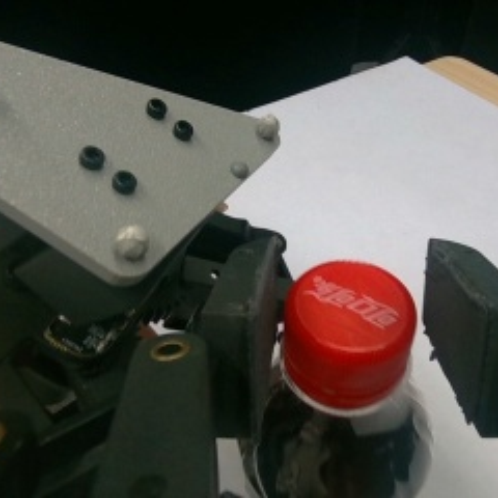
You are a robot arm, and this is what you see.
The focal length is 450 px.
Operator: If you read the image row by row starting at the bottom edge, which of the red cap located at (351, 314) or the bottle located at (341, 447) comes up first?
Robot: the bottle
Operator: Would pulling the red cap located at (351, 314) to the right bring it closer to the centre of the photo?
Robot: no
